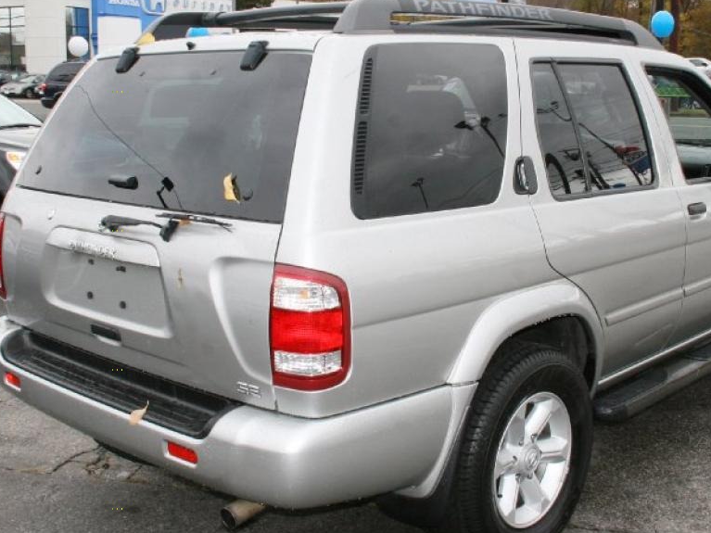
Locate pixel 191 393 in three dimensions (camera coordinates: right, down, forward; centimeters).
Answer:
(-51, 40, 284)

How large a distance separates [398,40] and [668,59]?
1.73 meters

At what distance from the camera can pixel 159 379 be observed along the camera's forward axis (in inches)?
116

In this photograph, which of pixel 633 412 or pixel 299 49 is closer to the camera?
pixel 299 49

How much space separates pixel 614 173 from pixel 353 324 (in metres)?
1.55

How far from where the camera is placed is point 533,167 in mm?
3111

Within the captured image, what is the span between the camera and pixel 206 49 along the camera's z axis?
10.0 feet

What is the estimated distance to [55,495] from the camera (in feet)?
12.5

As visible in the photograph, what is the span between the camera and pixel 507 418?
9.59 feet

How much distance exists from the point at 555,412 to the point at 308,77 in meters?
1.47

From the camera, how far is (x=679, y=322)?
388cm

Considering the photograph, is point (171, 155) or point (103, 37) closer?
point (171, 155)

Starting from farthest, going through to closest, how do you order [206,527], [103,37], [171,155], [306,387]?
[103,37] → [206,527] → [171,155] → [306,387]

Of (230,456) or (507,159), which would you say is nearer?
(230,456)

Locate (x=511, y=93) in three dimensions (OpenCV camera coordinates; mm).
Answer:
(549, -611, 3131)

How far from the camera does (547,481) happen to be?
3.20m

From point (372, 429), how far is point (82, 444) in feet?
7.33

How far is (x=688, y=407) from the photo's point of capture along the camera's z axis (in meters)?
4.60

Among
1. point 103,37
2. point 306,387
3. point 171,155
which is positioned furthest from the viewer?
point 103,37

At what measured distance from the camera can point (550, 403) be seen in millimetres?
3116

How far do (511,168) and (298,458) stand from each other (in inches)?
49.1

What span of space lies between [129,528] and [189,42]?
1849mm

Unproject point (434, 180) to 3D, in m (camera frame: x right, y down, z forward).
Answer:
(0.25, -0.27, 2.81)
